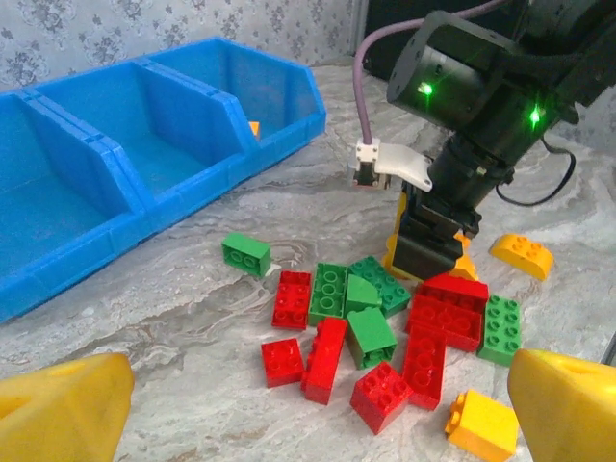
**To make space for a caption beside the red lego at column 379, row 399, away from the green lego at column 246, row 254, should the image be padded on the left or right edge?**
right

**If this photo were flipped vertically, top to bottom, would the green lego at column 246, row 254 be on the right or left side of the green brick at column 371, row 339?**
left

**If the gripper moves left in the camera's view, relative to the red lego at column 379, row 399 is it heading toward it or away from it?**
away from it

**Suppose someone nudged the green brick at column 371, row 339 closer to the gripper. In the camera's view, would it shift left or right?**
left

